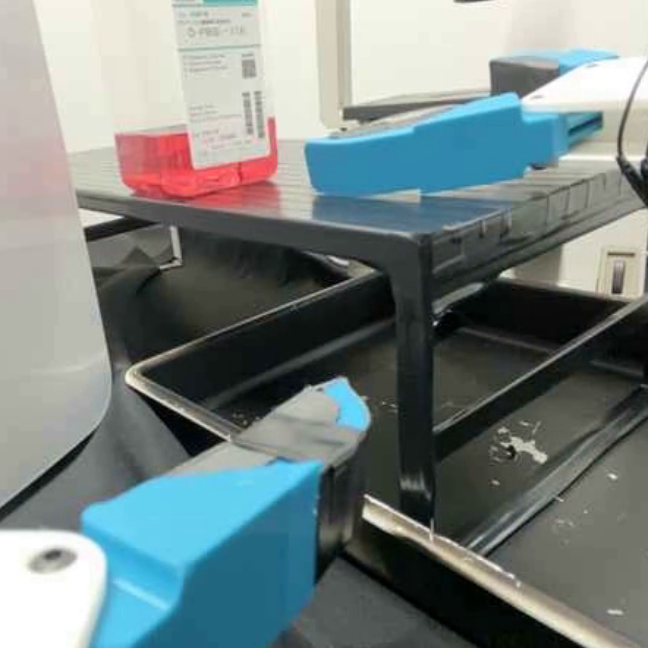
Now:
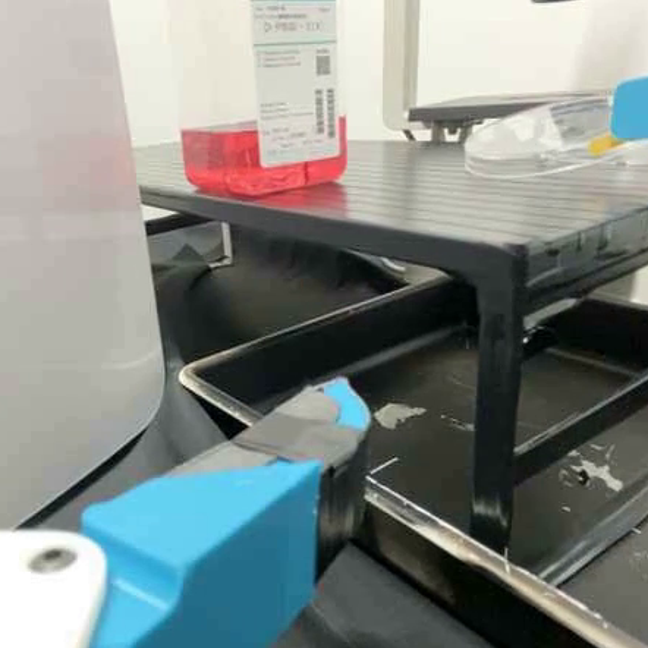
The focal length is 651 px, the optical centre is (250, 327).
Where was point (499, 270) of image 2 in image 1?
[407, 258]
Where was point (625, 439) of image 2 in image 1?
[551, 415]
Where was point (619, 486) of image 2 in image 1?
[544, 458]
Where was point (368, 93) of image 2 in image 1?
[309, 93]
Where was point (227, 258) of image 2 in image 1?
[177, 260]
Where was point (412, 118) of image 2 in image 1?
[347, 116]
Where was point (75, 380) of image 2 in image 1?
[18, 385]
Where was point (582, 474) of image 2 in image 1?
[510, 449]
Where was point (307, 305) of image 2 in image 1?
[255, 303]
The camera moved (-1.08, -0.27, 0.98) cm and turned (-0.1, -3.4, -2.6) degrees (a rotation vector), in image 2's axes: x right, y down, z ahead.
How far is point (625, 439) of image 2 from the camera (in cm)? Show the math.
Match in image 1: (551, 415)
Lens distortion: too large to triangulate
Depth by eye ≈ 37.7 cm
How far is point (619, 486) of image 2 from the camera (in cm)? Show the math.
Match in image 1: (544, 458)
Lens distortion: too large to triangulate
Depth by eye ≈ 33.7 cm
